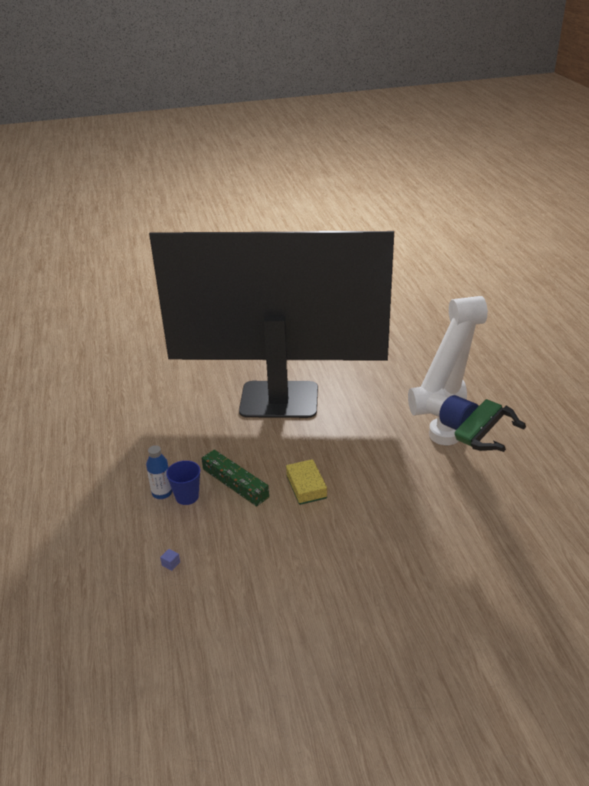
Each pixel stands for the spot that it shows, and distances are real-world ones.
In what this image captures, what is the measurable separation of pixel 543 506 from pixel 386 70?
12.540 feet

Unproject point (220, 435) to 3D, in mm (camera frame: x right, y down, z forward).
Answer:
(-200, 115, 2034)

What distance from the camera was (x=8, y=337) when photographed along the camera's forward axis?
8.150 ft

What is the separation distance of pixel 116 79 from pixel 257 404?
10.398 feet

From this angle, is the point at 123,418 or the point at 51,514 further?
the point at 123,418

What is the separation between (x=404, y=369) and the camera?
2263mm

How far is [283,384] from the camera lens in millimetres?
2085

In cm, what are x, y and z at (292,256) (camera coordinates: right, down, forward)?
(-0.5, -34.2, 188.5)

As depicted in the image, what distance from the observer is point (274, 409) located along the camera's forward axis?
6.906ft

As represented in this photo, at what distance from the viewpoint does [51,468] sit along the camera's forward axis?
76.58 inches

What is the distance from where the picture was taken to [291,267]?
1.90 meters

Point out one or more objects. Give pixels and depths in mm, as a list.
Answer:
- monitor (275, 304): 1968 mm
- bottle (158, 473): 1792 mm

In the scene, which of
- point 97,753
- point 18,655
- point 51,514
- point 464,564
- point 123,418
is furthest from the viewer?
point 123,418

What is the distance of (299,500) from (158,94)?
3566 millimetres

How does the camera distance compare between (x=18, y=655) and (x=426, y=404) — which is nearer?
(x=18, y=655)

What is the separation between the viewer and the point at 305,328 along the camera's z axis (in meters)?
2.01

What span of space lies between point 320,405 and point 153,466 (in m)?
0.55

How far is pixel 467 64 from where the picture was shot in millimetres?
4911
